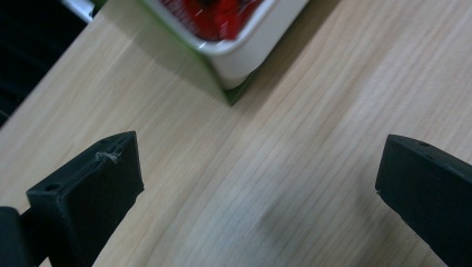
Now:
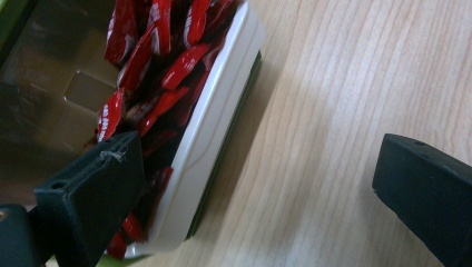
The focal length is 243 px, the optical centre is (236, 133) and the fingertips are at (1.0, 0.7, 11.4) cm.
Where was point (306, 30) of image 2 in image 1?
out of view
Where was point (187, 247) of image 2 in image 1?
[224, 113]
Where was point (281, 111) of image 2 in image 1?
[357, 5]
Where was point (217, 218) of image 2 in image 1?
[263, 92]
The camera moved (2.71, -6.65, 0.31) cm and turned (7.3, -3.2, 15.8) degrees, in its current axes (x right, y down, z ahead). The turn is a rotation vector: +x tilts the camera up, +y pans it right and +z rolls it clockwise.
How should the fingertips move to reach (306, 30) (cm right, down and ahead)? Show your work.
In image 1: out of view, so can't triangulate
Depth by eye: about 16.8 cm
Right of the camera = (x - centre x) * depth / focal length = (306 - 236) * 16.8 / 243 = 4.8 cm
Down from the camera = (y - centre y) * depth / focal length = (30 - 133) * 16.8 / 243 = -7.1 cm
Offset = (right, down, depth) - fingertips = (4.8, -7.1, 16.8) - (1.0, 0.7, 11.4) = (3.8, -7.8, 5.4) cm
Between the fingers? no
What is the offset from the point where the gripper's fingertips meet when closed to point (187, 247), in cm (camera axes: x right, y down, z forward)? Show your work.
In image 1: (224, 113)
Lens distortion: small
Corrected for the turn = (224, 113) rotated by (-7.3, 3.2, -15.8) degrees = (237, 146)
Disparity in y = 146 - 247 = -101 px
Pixels from centre = 146 - 133 = 13 px
Depth = (focal length * move down - pixels from centre * move ahead) / disparity = (243 * (-6.65) - 13 * 0.31) / (-101) = (-1615.95 - 4.03) / (-101) = -1619.98 / (-101) = 16.0 cm
Right of the camera = (x - centre x) * depth / focal length = (187 - 236) * 16.0 / 243 = -3.2 cm
Down from the camera = (y - centre y) * depth / focal length = (247 - 133) * 16.0 / 243 = 7.5 cm
Offset = (right, down, depth) - fingertips = (-3.2, 7.5, 16.0) - (1.0, 0.7, 11.4) = (-4.2, 6.8, 4.6) cm
Between the fingers? no
